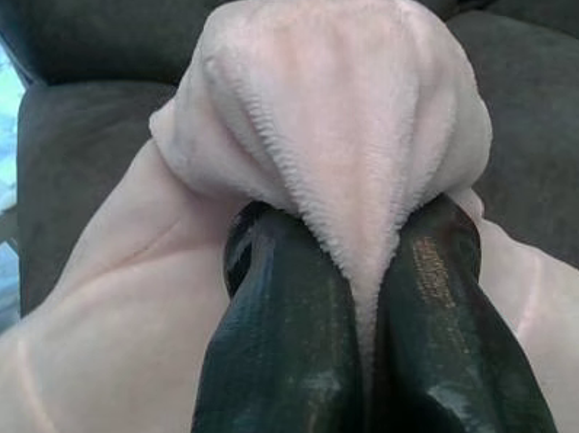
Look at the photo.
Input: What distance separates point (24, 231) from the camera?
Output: Approx. 58.5 centimetres
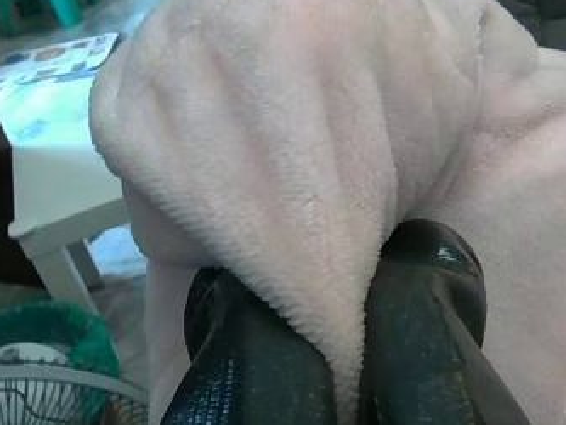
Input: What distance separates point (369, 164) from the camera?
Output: Approx. 7.7 centimetres
